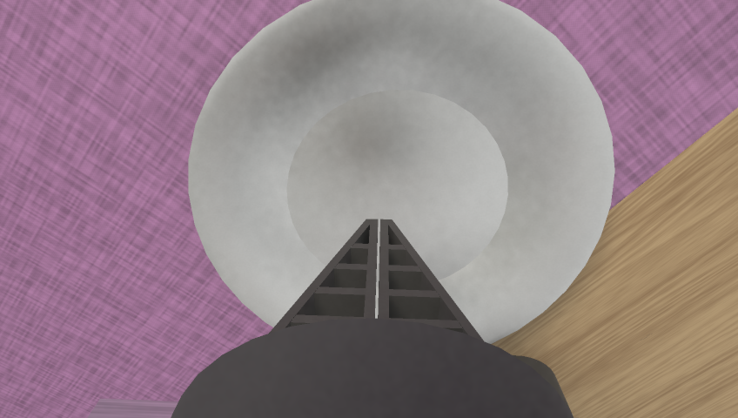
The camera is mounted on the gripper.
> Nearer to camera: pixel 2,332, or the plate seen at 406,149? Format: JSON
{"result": "plate seen at 406,149"}
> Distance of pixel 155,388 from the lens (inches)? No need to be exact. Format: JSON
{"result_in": 10}
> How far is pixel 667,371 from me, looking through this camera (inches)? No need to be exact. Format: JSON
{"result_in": 9}
